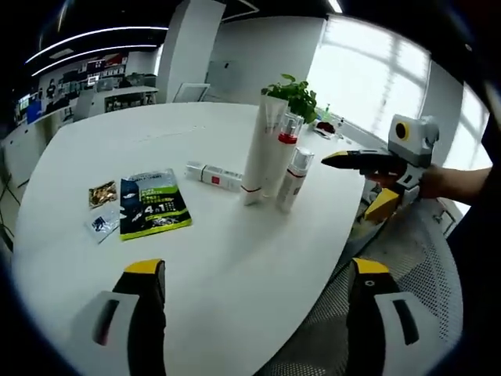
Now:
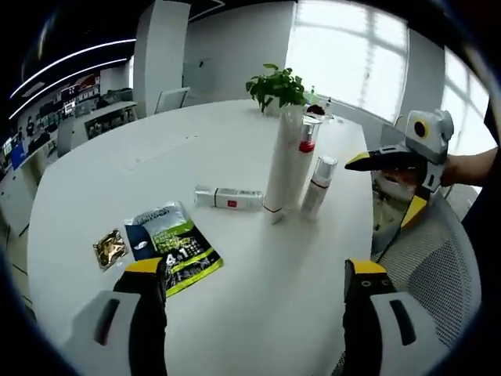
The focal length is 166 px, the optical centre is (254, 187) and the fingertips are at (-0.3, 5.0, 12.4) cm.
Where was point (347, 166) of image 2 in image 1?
[324, 161]
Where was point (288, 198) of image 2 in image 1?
[264, 184]
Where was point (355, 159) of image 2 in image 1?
[332, 155]
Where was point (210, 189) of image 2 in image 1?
[200, 165]
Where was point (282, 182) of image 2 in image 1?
[259, 165]
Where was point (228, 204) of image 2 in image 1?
[212, 180]
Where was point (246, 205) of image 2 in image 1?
[228, 184]
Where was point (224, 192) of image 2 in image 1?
[210, 169]
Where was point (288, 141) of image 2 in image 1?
[264, 126]
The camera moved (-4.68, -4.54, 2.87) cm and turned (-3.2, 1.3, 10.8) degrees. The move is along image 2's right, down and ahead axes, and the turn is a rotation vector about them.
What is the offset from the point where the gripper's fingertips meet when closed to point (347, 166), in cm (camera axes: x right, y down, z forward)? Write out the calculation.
Same point in image 1: (324, 161)
Lens distortion: too large to triangulate
Depth by eye ≈ 23.8 cm
Right of the camera ≈ 15.3 cm
Down from the camera ≈ -3.5 cm
From the fingertips = (right, down, depth) - fingertips = (15.3, -3.5, 23.8) - (-0.3, 5.0, 12.4) = (15.6, -8.5, 11.4) cm
Between the fingers? no
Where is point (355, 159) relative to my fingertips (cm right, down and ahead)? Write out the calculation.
Same point in image 1: (332, 155)
Lens distortion: too large to triangulate
Depth by eye ≈ 23.1 cm
Right of the camera ≈ 16.4 cm
Down from the camera ≈ -4.6 cm
From the fingertips = (right, down, depth) - fingertips = (16.4, -4.6, 23.1) - (-0.3, 5.0, 12.4) = (16.7, -9.6, 10.7) cm
Between the fingers? no
